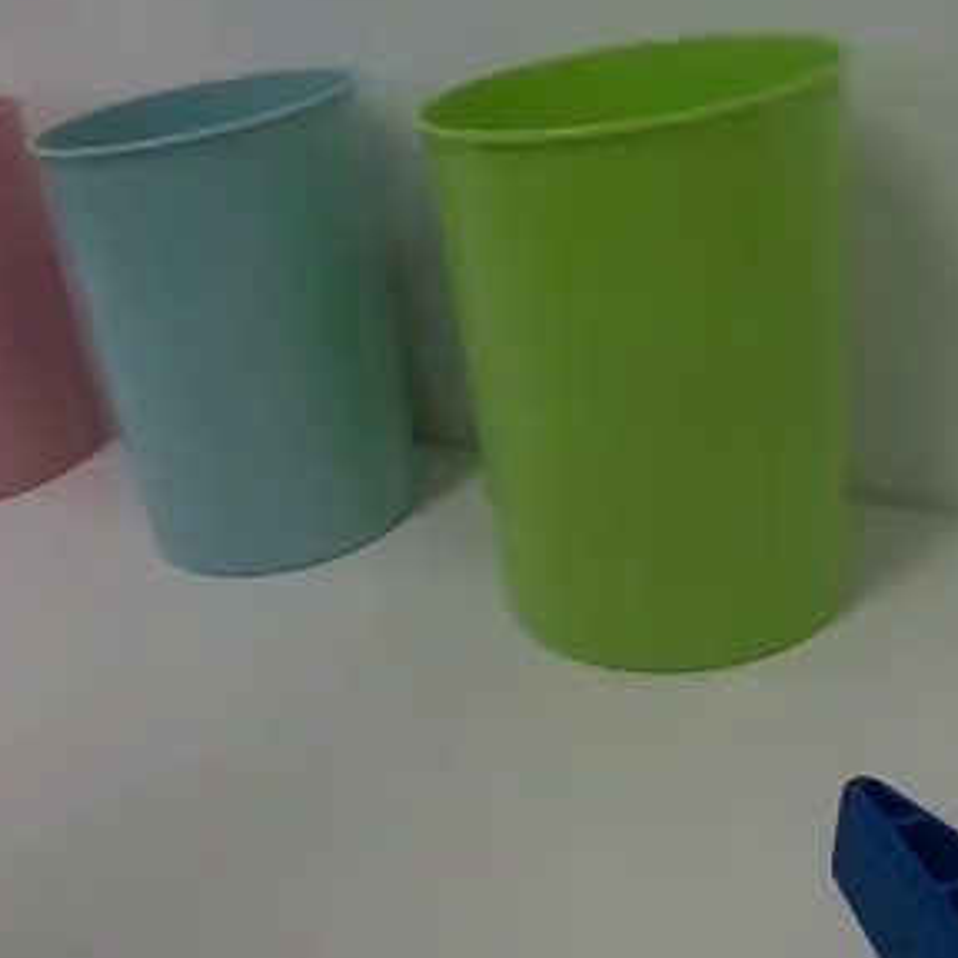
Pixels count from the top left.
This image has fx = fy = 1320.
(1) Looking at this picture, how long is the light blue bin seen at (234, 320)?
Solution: 26.9 centimeters
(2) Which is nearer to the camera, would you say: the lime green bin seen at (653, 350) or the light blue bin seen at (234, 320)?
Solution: the lime green bin
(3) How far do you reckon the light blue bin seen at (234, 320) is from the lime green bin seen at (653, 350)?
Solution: 21.2 centimeters
